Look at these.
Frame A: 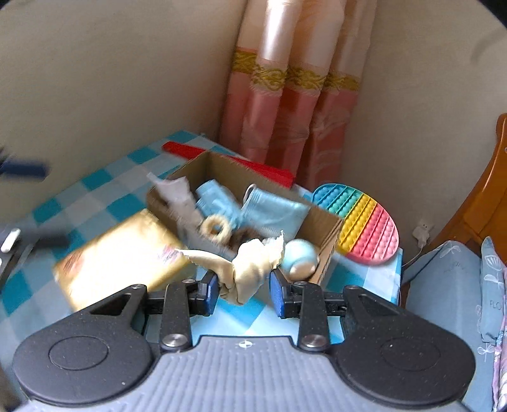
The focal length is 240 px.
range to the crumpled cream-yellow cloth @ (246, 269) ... 13 cm
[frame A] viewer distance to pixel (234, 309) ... 26 cm
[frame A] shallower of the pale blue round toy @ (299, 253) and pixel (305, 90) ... the pale blue round toy @ (299, 253)
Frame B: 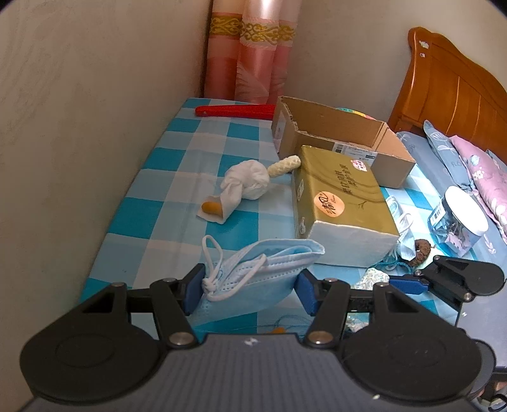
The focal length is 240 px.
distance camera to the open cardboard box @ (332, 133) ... 42 cm
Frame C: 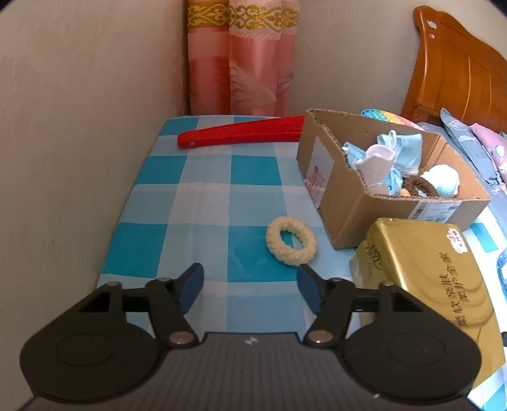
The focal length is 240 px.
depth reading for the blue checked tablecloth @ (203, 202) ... 23 cm
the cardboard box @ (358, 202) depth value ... 15 cm
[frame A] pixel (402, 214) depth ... 97 cm
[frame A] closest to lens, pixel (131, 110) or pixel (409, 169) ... pixel (131, 110)
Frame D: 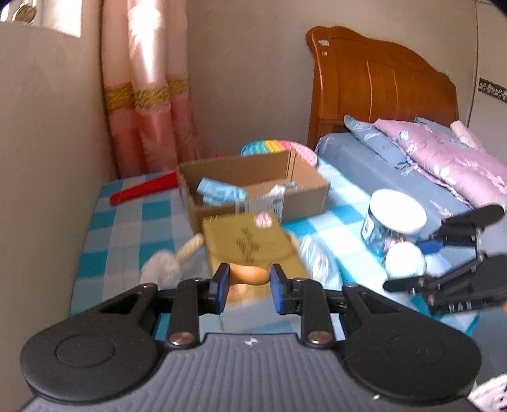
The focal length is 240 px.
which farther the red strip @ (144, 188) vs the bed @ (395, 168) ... the bed
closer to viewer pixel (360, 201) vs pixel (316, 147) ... pixel (360, 201)
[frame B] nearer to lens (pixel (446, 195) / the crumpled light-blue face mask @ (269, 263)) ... the crumpled light-blue face mask @ (269, 263)
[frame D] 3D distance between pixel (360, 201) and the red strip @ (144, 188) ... 44 cm
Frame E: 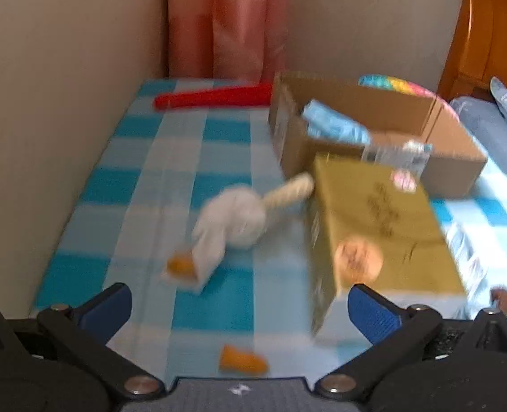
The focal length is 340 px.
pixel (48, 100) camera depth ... 21 cm
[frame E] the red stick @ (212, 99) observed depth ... 43 cm
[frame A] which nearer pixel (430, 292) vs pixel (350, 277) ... pixel (350, 277)
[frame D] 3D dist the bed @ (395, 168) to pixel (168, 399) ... 108 cm
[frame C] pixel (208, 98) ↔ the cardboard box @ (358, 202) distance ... 43 cm
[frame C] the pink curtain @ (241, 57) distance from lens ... 36 cm
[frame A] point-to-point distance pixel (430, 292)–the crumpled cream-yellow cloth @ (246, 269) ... 88 cm
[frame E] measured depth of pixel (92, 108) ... 30 cm
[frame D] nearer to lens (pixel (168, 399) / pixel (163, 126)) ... pixel (168, 399)
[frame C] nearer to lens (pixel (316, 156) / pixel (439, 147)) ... pixel (316, 156)
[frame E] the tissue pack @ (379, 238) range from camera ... 20 cm
